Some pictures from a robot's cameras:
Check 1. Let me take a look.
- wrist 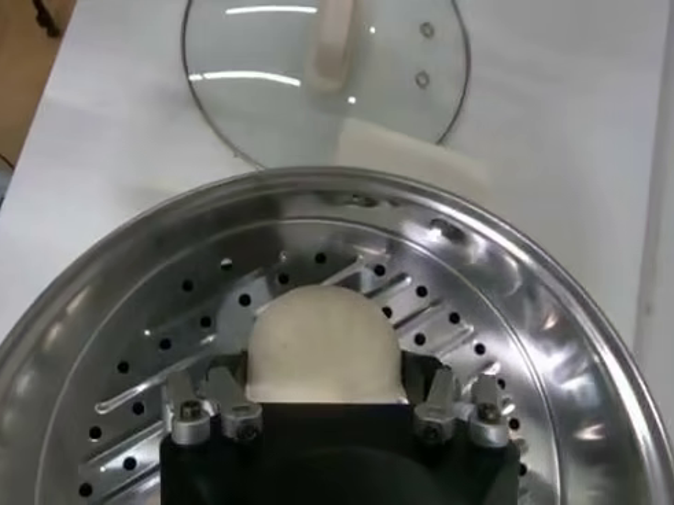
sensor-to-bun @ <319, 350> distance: 8.9 inches.
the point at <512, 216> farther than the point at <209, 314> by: 8.2 inches.
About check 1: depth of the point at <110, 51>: 16.3 inches.
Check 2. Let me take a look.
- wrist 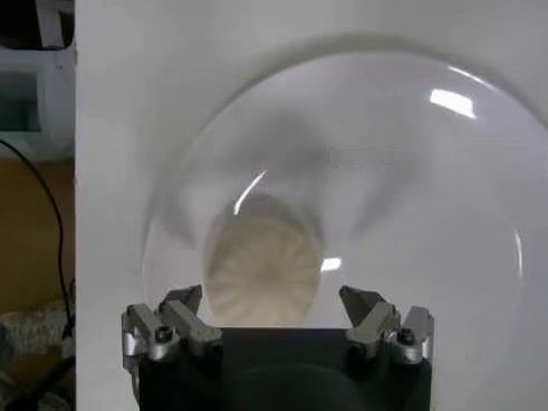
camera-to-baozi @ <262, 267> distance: 10.7 inches.
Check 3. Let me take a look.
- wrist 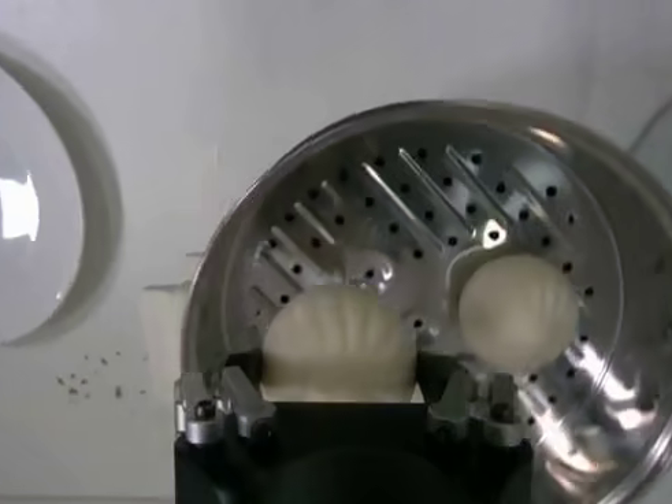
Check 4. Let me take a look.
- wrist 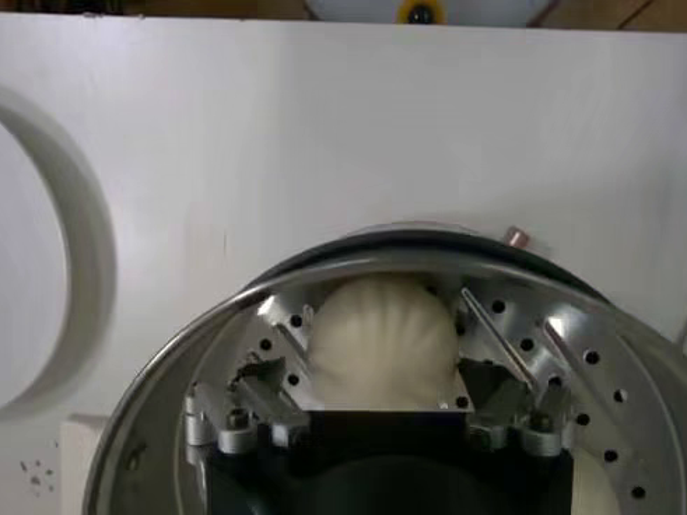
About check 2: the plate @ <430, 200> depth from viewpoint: 11.0 inches.
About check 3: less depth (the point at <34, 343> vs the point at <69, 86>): The point at <69, 86>.
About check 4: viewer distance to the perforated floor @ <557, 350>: 9.1 inches.
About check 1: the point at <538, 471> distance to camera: 9.7 inches.
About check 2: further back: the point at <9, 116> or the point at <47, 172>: The point at <47, 172>.
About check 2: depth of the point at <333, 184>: 10.8 inches.
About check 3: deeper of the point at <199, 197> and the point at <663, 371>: The point at <199, 197>.
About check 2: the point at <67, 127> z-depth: 31.2 inches.
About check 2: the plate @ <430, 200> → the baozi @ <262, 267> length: 5.3 inches.
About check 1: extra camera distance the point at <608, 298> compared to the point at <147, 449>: 9.3 inches.
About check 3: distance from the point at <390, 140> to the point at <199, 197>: 9.5 inches.
